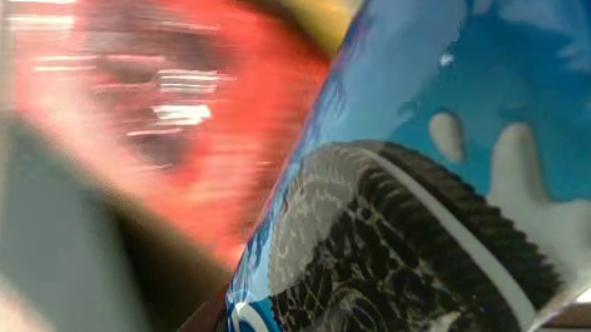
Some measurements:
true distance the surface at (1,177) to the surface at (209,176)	9 inches
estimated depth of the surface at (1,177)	12 inches
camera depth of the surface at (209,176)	6 inches
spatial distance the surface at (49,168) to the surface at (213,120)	7 inches
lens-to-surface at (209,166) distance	6 inches
